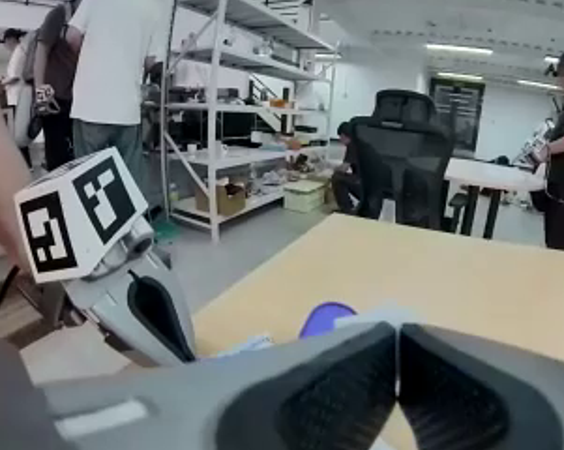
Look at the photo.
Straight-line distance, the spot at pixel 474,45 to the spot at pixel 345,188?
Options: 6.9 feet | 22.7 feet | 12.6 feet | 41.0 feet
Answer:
12.6 feet
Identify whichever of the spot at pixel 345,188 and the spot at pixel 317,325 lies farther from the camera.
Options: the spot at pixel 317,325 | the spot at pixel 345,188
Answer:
the spot at pixel 345,188
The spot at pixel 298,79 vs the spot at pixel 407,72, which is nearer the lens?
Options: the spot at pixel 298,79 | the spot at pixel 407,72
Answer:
the spot at pixel 298,79
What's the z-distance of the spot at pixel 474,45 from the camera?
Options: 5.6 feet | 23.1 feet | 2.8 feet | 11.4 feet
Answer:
11.4 feet
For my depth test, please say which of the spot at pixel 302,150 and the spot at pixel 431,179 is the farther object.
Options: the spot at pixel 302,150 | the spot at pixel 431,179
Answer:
the spot at pixel 302,150
